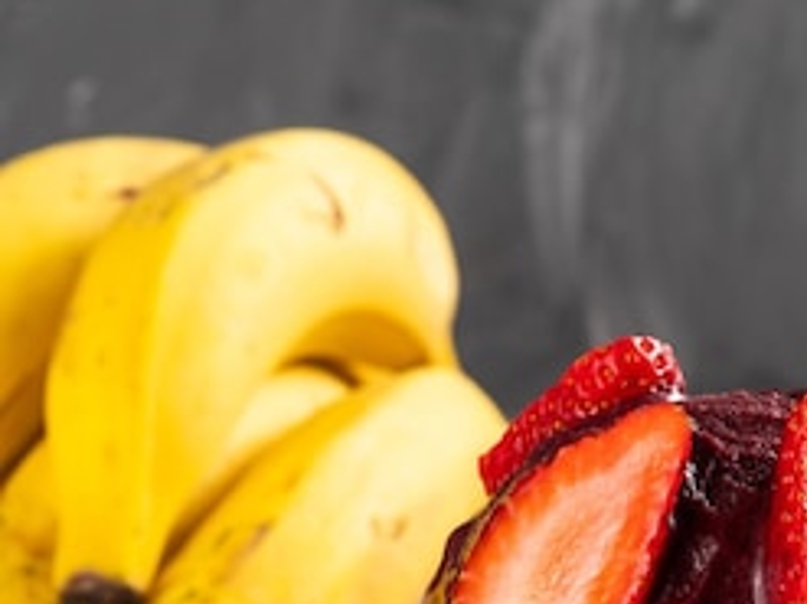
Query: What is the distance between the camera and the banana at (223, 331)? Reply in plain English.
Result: Estimated at 27.3 in.
